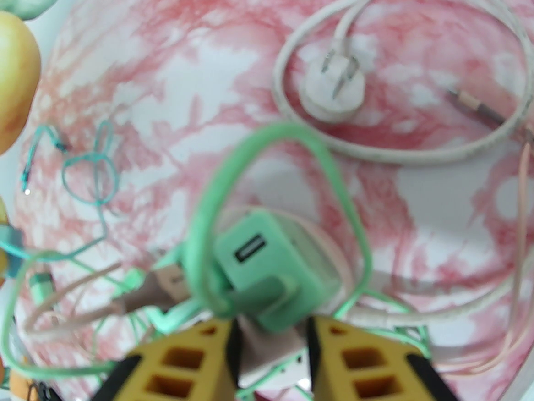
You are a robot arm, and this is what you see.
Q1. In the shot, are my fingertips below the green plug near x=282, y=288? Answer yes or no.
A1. Yes.

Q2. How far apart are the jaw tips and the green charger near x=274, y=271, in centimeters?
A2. 2.1 centimeters in a straight line.

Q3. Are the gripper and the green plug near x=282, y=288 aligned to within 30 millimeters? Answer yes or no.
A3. Yes.

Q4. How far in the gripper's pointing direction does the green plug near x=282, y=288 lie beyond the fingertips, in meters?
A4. Still 0.008 meters.

